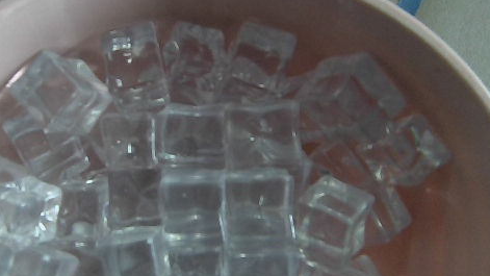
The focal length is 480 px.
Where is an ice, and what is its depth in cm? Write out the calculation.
Position in the image: (132, 54)
Edge pixels: (125, 28), (143, 111)
Size in the image = sqrt((143 - 125)^2 + (111 - 28)^2) = 85 px
Physical size ≈ 2.9 cm
Distance from the camera = focal length * physical size / size in the image = 480 * 2.9 / 85 = 16.4 cm
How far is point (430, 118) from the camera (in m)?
0.153
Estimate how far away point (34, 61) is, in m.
0.158
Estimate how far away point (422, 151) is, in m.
0.156
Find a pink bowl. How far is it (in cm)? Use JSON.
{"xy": [448, 268], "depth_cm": 16.9}
